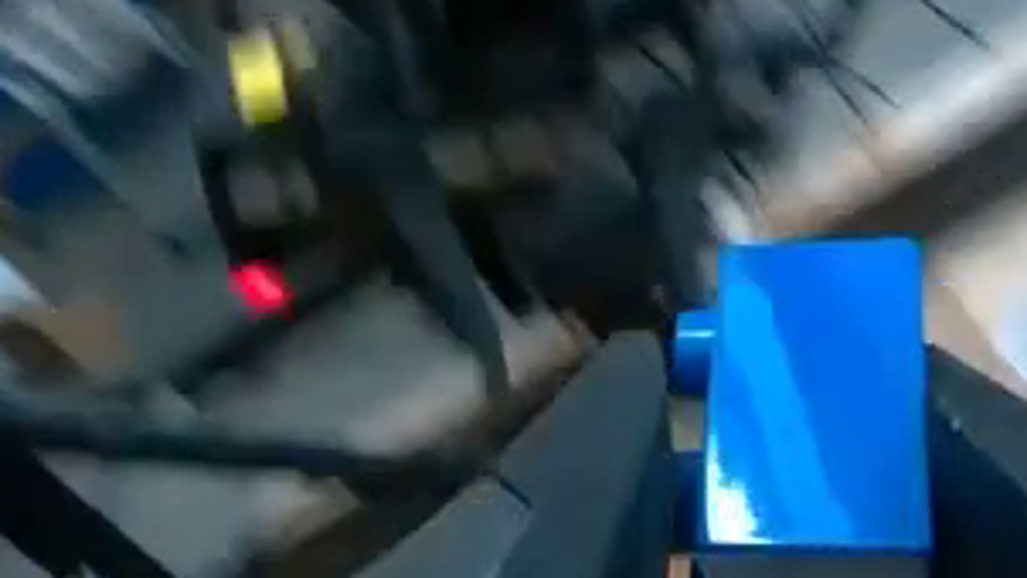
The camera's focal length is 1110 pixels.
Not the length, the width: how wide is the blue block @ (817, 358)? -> 1.9 cm.
